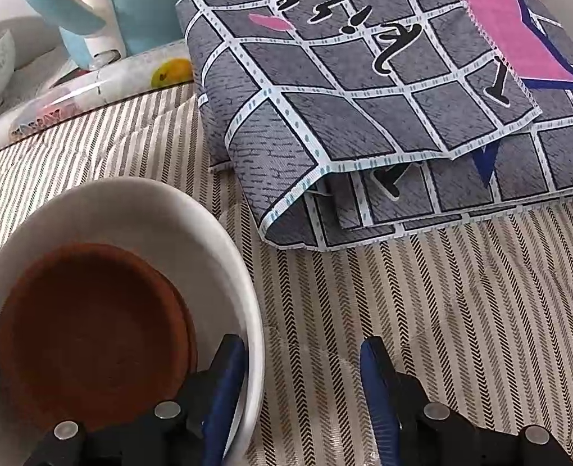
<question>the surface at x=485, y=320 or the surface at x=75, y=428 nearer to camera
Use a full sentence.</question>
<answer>Between the surface at x=75, y=428 and the surface at x=485, y=320, the nearer to the camera turns out to be the surface at x=75, y=428.</answer>
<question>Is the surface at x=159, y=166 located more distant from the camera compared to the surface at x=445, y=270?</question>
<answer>yes</answer>
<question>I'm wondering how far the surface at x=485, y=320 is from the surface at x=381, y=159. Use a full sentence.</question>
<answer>In the real scene, the surface at x=381, y=159 and the surface at x=485, y=320 are separated by 8.8 cm, point to point.</answer>
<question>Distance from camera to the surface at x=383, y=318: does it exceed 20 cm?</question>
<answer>no</answer>
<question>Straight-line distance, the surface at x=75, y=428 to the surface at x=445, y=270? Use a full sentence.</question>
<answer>The segment joining the surface at x=75, y=428 and the surface at x=445, y=270 has a length of 15.6 cm.</answer>
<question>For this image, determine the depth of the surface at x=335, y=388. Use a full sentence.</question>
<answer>Relative to the camera, the surface at x=335, y=388 sits at a depth of 12.9 cm.</answer>
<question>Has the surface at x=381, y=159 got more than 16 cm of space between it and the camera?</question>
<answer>no</answer>
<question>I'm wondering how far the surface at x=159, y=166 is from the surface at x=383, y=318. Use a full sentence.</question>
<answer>Measured point to point, the surface at x=383, y=318 and the surface at x=159, y=166 are 15.0 cm apart.</answer>
